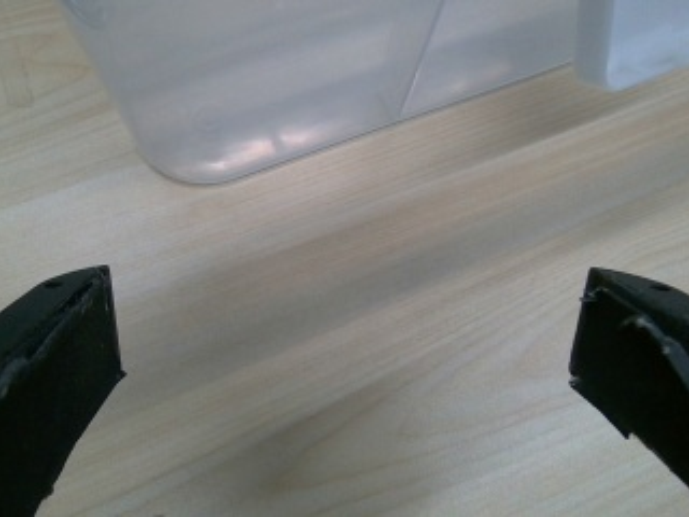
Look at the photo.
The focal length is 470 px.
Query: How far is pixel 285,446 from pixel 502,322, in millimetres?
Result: Approx. 82 mm
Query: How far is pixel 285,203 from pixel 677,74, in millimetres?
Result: Approx. 174 mm
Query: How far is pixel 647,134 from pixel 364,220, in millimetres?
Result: Approx. 120 mm
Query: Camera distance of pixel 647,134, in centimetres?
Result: Approx. 19.5 cm
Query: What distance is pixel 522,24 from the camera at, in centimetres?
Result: Approx. 20.7 cm
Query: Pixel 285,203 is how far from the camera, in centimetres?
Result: Approx. 16.7 cm
